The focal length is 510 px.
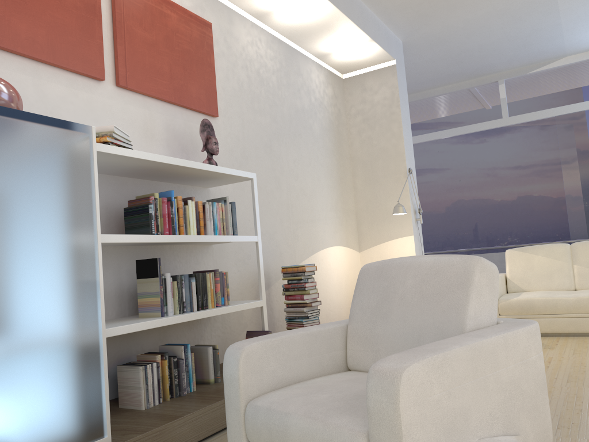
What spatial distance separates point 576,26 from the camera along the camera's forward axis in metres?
6.50

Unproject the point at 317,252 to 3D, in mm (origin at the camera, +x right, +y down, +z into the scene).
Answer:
(241, 333, 5414)

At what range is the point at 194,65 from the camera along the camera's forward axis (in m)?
3.96

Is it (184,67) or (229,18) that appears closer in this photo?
(184,67)

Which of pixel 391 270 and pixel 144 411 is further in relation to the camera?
pixel 144 411

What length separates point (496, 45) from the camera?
22.6 ft

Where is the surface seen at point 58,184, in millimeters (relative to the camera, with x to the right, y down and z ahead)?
(-976, -151, 2115)

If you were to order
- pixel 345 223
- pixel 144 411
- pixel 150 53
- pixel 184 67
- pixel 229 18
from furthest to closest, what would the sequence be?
pixel 345 223 > pixel 229 18 > pixel 184 67 > pixel 150 53 > pixel 144 411

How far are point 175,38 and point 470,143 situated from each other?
35.8ft

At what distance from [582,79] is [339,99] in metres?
4.72

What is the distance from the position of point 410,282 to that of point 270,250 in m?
2.63

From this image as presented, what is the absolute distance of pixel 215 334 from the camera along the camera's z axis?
3.88 meters

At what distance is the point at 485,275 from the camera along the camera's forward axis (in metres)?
1.95

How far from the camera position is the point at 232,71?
445 centimetres

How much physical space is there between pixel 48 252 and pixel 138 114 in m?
1.65

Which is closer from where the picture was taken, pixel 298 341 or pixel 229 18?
pixel 298 341

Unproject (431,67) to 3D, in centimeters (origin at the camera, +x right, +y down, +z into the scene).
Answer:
(201, -226, 751)

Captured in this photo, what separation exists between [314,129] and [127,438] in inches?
161

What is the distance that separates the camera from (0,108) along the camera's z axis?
194 cm

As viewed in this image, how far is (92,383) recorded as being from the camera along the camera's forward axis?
2.14 meters

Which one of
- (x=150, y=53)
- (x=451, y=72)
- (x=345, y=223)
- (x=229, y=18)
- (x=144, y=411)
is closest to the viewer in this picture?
(x=144, y=411)

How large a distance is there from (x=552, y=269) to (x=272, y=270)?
2935mm

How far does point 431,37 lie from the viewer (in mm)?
6481
